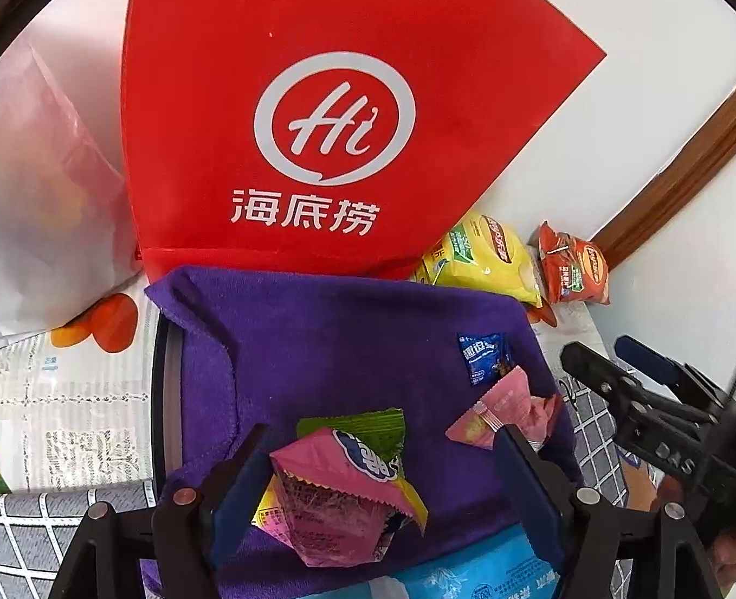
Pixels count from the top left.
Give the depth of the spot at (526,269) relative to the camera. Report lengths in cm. 38.1 cm
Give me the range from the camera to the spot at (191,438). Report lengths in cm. 17.4 cm
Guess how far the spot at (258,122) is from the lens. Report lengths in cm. 14.5 cm
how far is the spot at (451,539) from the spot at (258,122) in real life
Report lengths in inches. 10.7 in
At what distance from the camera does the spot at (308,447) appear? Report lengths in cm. 11.4 cm
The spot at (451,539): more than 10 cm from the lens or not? yep
